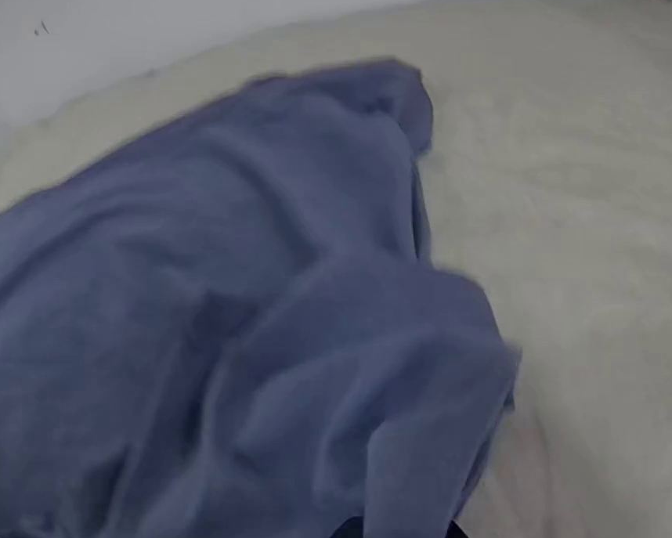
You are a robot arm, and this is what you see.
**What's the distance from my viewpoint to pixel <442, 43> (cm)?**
It's 52.5 cm away.

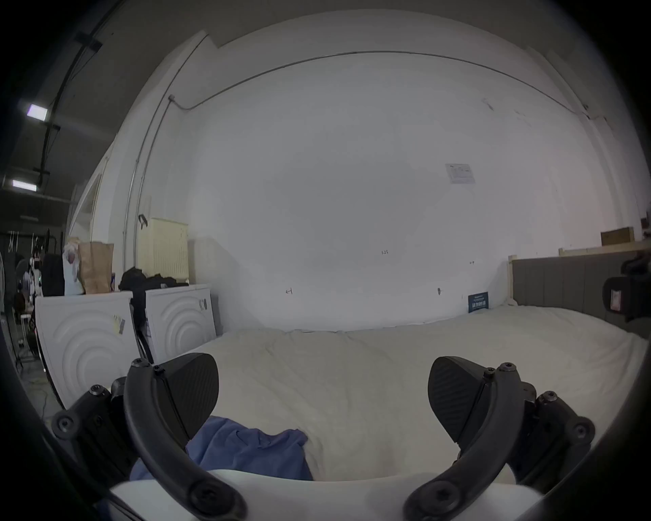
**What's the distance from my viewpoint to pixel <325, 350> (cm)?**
It's 82.9 cm away.

